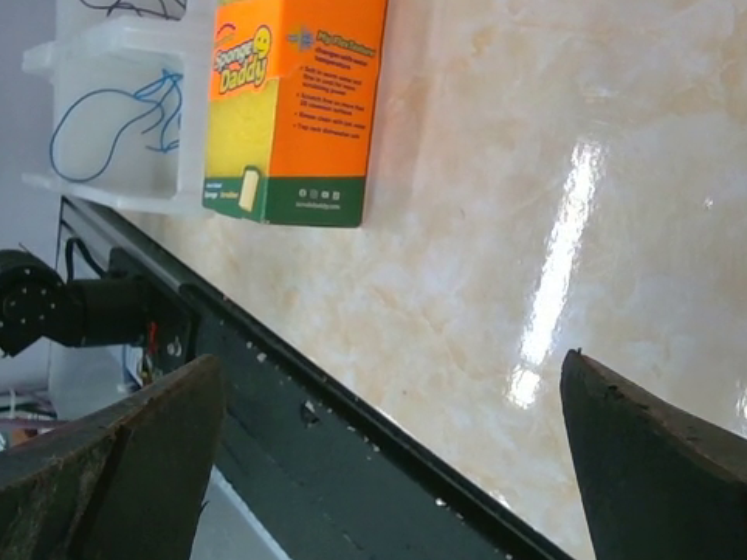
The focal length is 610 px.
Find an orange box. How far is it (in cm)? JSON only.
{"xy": [296, 58], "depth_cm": 30.4}
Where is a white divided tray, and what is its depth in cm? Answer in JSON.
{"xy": [115, 47], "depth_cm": 42.5}
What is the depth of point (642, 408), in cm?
10.7
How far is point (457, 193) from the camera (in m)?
0.306
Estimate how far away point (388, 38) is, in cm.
33.9
